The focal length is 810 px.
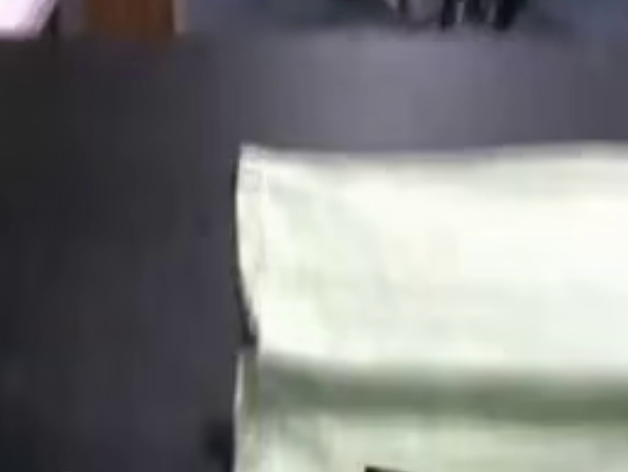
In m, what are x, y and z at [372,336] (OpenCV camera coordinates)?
(0.025, 0.045, 0.363)

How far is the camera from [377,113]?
1.910 ft

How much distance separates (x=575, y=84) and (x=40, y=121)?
1.304 ft

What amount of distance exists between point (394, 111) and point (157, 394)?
324 millimetres

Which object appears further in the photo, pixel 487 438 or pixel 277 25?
pixel 277 25

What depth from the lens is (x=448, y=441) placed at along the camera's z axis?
1.058ft

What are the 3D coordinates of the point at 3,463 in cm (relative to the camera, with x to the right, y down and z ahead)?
(-11.8, 8.6, 28.8)

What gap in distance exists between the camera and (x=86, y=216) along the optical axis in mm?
440

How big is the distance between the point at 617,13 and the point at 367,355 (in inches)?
131.22

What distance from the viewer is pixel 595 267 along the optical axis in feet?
1.405

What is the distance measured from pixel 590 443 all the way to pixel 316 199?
19.9cm

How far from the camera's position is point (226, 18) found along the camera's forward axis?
3.178 metres

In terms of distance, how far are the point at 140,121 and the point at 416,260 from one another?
0.231 meters

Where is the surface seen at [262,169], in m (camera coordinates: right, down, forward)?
(-0.032, -0.039, 0.488)

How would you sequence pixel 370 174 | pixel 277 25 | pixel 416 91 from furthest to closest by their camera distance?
pixel 277 25 → pixel 416 91 → pixel 370 174

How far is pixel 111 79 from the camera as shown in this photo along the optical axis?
1.985 ft

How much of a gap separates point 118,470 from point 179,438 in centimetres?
2.8

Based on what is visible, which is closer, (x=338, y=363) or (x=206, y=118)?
(x=338, y=363)

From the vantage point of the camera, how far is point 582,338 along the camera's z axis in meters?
0.374

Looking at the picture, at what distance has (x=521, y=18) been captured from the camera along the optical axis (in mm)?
3260

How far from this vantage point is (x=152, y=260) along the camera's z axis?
411mm

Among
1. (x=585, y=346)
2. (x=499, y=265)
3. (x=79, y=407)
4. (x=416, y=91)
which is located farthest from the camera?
(x=416, y=91)

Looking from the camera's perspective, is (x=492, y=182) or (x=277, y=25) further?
(x=277, y=25)
